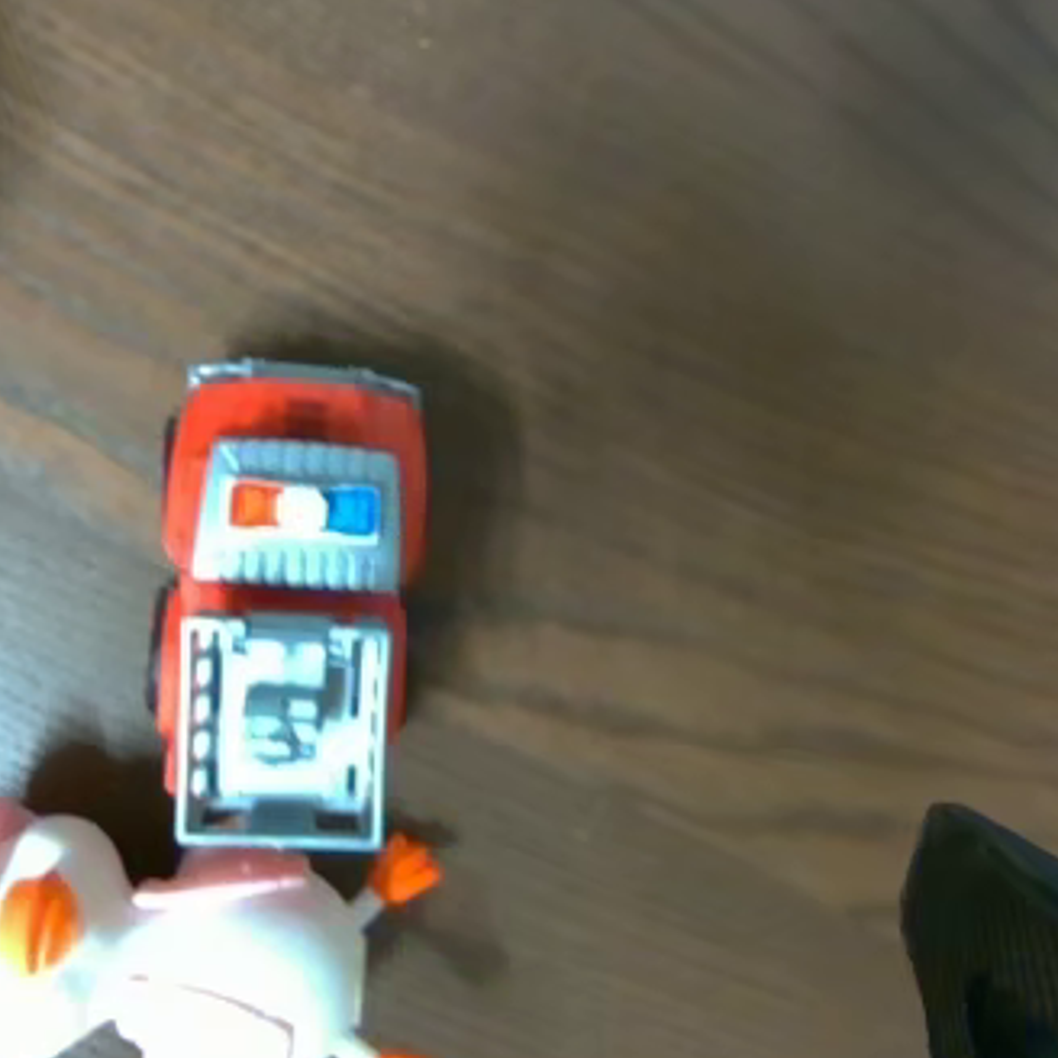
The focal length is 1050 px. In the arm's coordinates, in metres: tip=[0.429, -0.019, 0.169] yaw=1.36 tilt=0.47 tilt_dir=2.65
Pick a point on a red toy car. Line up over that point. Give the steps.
Red toy car: at (295, 456)
Where the gripper would land: (322, 696)
Gap right in the picture ≈ -0.005 m
Gap up in the picture ≈ 0.046 m
Picture right, in the arm's axes = (cos(yaw), sin(yaw)) = (cos(1.36), sin(1.36)) = (0.209, 0.978)
Picture up, in the arm's axes = (-sin(yaw), cos(yaw)) = (-0.978, 0.209)
Move = gap right × picture right + gap up × picture up = -0.005 × (0.209, 0.978) + 0.046 × (-0.978, 0.209) = (-0.046, 0.005) m
Goal = tip + move = (0.429, -0.019) + (-0.046, 0.005) = (0.383, -0.014) m
Distance to move = √((-0.046)² + 0.005²) = 0.046 m
Lined up before moving (within 0.02 m)? 0.046 ≥ 0.02, so no
